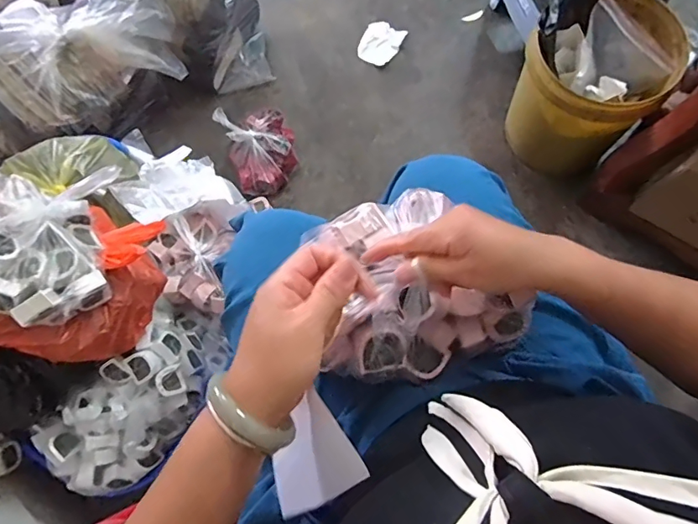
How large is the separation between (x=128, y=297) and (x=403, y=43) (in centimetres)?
96.2

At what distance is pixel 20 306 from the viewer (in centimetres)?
61.2

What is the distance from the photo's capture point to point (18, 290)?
0.61m

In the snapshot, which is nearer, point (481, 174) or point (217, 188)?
point (481, 174)

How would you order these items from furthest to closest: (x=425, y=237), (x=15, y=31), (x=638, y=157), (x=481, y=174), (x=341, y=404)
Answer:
(x=15, y=31) > (x=638, y=157) > (x=481, y=174) > (x=341, y=404) > (x=425, y=237)

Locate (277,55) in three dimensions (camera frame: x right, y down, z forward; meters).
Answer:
(-0.193, -0.558, 1.287)

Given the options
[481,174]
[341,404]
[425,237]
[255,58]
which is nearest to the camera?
[425,237]

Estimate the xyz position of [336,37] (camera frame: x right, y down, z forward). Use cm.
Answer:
(-3.1, -60.0, 126.4)

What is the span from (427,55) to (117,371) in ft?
3.42

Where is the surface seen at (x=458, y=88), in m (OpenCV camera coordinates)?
(0.283, -0.445, 1.203)

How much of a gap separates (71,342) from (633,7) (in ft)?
3.77

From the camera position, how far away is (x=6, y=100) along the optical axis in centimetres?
98.1

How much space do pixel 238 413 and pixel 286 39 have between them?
119.8 cm

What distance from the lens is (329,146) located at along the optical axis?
1.18 meters

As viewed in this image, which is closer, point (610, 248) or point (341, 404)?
point (341, 404)

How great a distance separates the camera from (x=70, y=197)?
0.67m

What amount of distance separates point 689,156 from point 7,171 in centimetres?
119.7

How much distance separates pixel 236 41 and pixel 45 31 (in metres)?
0.42

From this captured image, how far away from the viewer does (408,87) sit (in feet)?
3.98

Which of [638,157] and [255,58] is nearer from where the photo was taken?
[638,157]

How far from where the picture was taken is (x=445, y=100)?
1196 millimetres

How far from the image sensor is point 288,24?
128.4 centimetres

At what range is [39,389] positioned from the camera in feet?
2.27
